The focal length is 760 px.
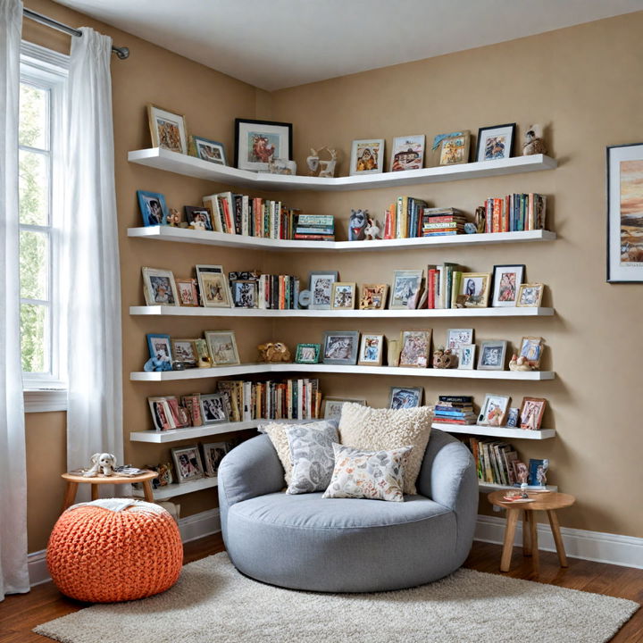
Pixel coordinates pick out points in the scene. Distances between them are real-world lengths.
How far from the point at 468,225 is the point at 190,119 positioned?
5.72ft

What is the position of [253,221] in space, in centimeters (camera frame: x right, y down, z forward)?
(-41, -61, 457)

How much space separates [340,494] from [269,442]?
0.55 meters

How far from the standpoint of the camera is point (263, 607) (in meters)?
3.13

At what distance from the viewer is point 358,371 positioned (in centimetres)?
448

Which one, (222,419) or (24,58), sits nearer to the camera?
(24,58)

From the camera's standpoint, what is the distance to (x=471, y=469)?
358 centimetres

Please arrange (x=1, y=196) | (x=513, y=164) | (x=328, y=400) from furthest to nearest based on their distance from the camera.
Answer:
(x=328, y=400), (x=513, y=164), (x=1, y=196)

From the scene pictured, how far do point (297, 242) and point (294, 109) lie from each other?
0.98 meters

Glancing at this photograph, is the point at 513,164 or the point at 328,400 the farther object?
the point at 328,400

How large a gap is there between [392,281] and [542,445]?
1276 mm

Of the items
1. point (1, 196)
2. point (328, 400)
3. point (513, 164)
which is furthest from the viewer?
point (328, 400)

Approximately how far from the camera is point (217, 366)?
4.50m

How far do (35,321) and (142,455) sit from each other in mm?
934

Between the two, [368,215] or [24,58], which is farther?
[368,215]

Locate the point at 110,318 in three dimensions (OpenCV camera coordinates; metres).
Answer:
(-1.06, -0.02, 3.81)

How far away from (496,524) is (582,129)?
218cm

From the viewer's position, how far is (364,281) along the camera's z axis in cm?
470

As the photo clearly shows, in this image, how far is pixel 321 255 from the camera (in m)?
4.89

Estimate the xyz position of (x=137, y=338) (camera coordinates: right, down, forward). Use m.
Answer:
(-0.99, 0.09, 4.09)

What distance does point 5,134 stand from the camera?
3.33m

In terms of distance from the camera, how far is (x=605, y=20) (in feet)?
12.7

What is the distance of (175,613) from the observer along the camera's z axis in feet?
10.0
